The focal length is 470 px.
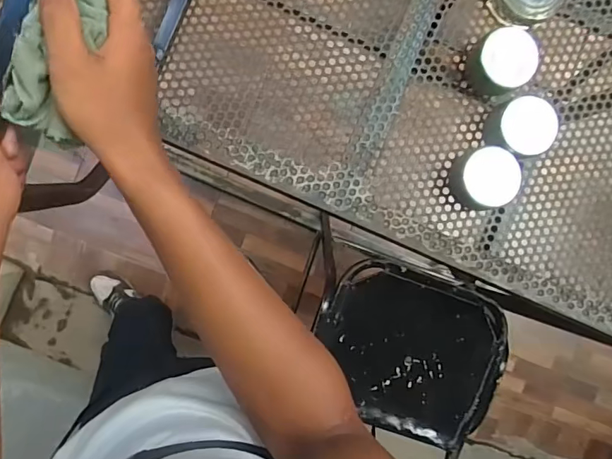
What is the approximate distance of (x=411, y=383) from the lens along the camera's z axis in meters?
0.945

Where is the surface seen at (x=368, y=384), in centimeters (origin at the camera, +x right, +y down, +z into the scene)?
(12.5, 31.0, 94.1)

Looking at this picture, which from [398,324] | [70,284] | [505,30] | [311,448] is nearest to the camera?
[311,448]

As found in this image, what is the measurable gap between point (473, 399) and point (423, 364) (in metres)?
0.122

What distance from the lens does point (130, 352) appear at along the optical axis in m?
1.160

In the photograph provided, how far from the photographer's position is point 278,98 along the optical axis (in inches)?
25.02

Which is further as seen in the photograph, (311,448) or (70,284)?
(70,284)

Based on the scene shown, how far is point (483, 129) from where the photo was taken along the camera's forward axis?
2.132ft

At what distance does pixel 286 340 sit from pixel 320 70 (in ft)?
1.407

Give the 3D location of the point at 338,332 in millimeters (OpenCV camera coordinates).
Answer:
(63, 200, 914)

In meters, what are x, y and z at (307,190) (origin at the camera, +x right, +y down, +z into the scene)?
(0.002, -0.053, 0.635)

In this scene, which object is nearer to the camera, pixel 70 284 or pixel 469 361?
pixel 469 361

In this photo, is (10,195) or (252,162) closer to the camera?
(10,195)

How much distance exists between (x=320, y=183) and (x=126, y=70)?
14.40 inches

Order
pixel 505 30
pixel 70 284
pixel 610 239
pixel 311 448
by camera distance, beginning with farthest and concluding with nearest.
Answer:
pixel 70 284 > pixel 610 239 > pixel 505 30 > pixel 311 448

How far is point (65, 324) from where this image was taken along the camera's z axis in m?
1.314

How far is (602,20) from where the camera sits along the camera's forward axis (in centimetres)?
67.4

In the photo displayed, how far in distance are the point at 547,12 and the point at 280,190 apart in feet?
1.412

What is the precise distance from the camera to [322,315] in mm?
917

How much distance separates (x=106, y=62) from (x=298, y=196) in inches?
14.63

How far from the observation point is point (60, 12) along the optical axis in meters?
0.284

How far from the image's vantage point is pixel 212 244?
12.57 inches

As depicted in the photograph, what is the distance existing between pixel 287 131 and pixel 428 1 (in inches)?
10.38
